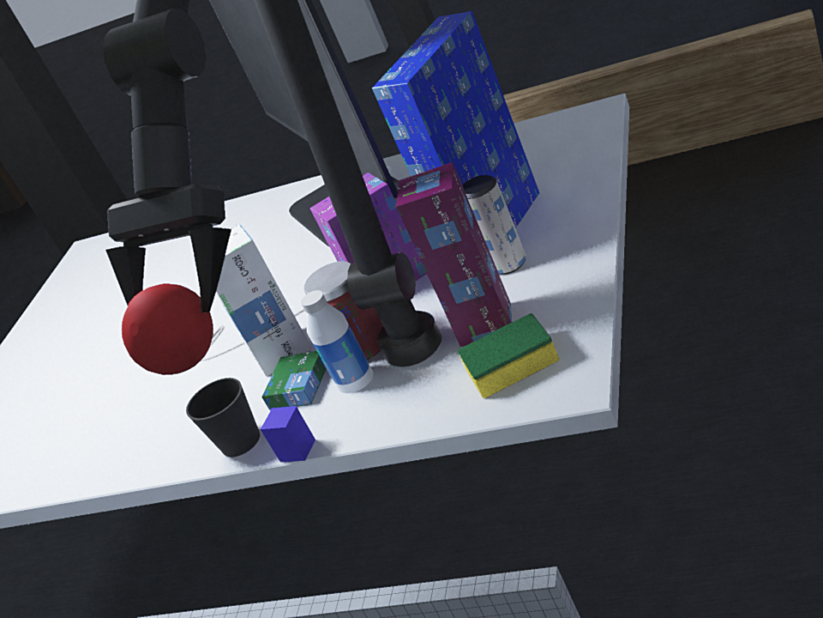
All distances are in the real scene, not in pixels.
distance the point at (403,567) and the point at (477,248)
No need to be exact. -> 3 ft
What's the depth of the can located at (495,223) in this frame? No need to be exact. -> Depth: 5 ft.
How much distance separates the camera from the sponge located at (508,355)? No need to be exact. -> The camera is 4 ft from the sponge located at (508,355).
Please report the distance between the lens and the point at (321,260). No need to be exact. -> About 6 ft from the camera.
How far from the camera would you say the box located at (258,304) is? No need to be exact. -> 5 ft, roughly.
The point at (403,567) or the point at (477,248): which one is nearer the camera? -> Looks like the point at (477,248).
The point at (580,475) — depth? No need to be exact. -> Somewhere near 7 ft.
